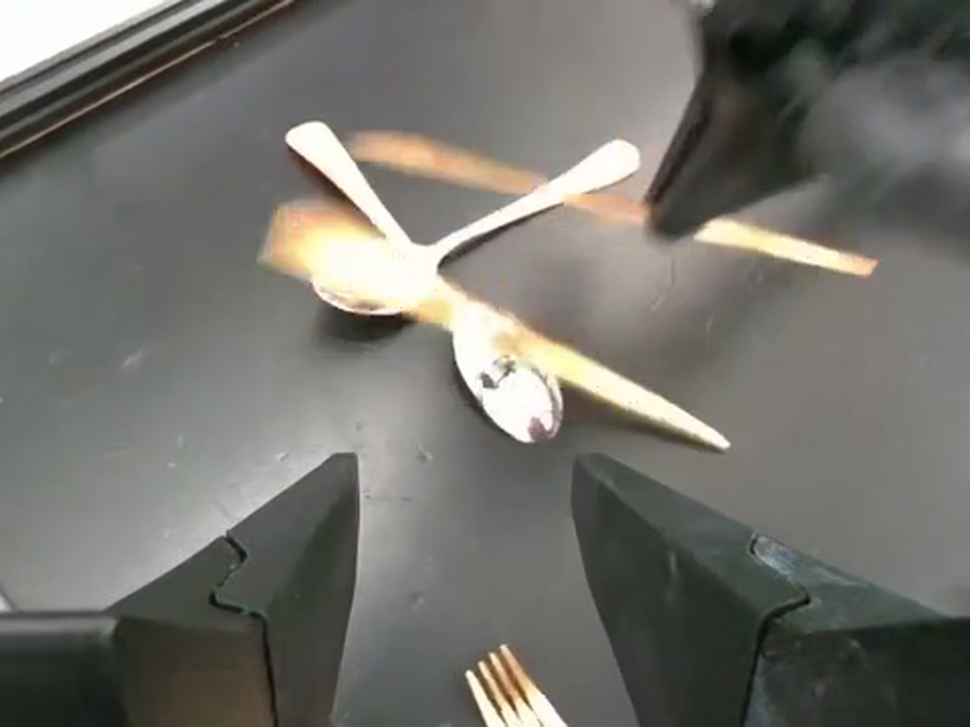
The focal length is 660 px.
**Question:** State the distance between the gripper fingertips and the spoon at pixel <611, 162>. In cm, please.
**Answer:** roughly 29.8 cm

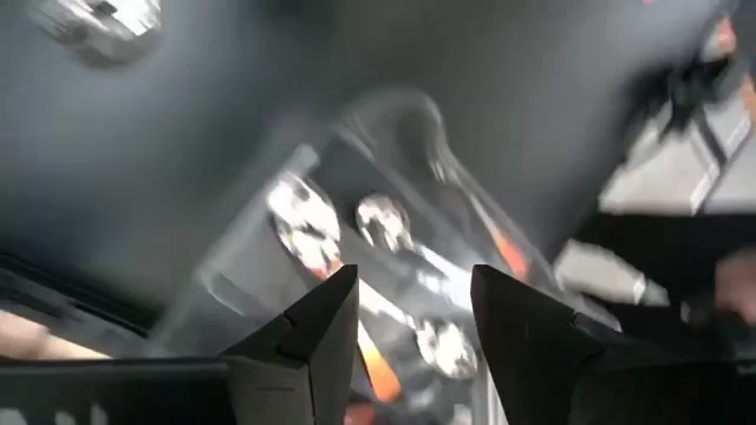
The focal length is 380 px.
**Question:** State the distance between the gripper fingertips and the spoon at pixel <305, 220>. In cm, please.
**Answer:** roughly 17.2 cm

